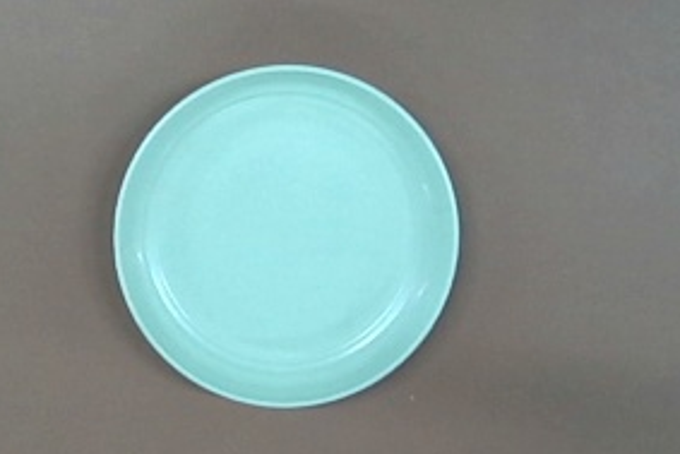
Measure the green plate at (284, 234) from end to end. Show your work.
Actual size ~ 20.0 cm
Edge pixels: (114, 236), (460, 236)
Apparent size = 460 - 114 = 346 px
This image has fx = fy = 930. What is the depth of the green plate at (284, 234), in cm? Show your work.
Distance from the camera = focal length * actual size / apparent size = 930 * 20.0 / 346 = 53.8 cm
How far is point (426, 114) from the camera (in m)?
0.547
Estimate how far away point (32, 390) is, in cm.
58.5
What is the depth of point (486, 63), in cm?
54.0
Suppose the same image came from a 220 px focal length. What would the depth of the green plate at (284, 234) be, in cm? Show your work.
Distance from the camera = focal length * actual size / apparent size = 220 * 20.0 / 346 = 12.7 cm
